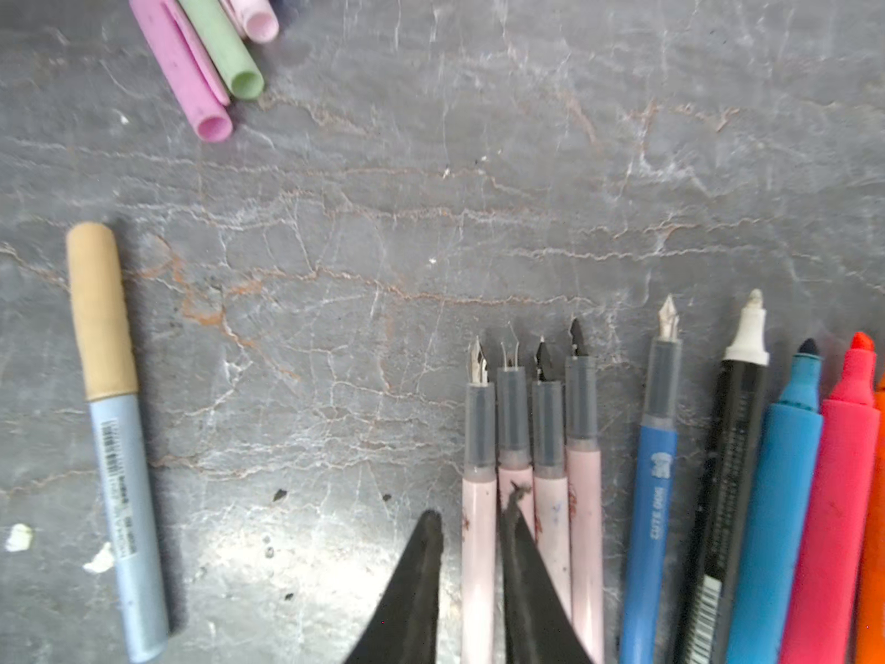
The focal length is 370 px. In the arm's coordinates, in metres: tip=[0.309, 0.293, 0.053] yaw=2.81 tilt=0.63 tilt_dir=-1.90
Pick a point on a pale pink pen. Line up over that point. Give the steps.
Pale pink pen: at (479, 493)
Where the gripper would land: (466, 500)
Error right in the image ~ 0.005 m
Error up in the image ~ 0.002 m
Image right, in the arm's axes = (cos(yaw), sin(yaw)) = (cos(2.81), sin(2.81)) = (-0.946, 0.326)
Image up, in the arm's axes = (-sin(yaw), cos(yaw)) = (-0.326, -0.946)
Move = error right * image right + error up * image up = 0.005 * (-0.946, 0.326) + 0.002 * (-0.326, -0.946) = (-0.005, 0.000) m
New position = tip + move = (0.309, 0.293) + (-0.005, 0.000) = (0.304, 0.293) m
Distance to move = sqrt((-0.005)**2 + 0.000**2) = 0.005 m
Already lined up (within 0.02 m)? 0.005 < 0.02, so yes
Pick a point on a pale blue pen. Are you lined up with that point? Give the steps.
Pale blue pen: at (116, 460)
Where the gripper would land: (466, 500)
Error right in the image ~ -0.116 m
Error up in the image ~ 0.011 m
Image right, in the arm's axes = (cos(yaw), sin(yaw)) = (cos(2.81), sin(2.81)) = (-0.946, 0.326)
Image up, in the arm's axes = (-sin(yaw), cos(yaw)) = (-0.326, -0.946)
Move = error right * image right + error up * image up = -0.116 * (-0.946, 0.326) + 0.011 * (-0.326, -0.946) = (0.106, -0.048) m
New position = tip + move = (0.309, 0.293) + (0.106, -0.048) = (0.415, 0.245) m
Distance to move = sqrt(0.106**2 + (-0.048)**2) = 0.116 m
Lined up (within 0.02 m)? 0.116 >= 0.02, so no
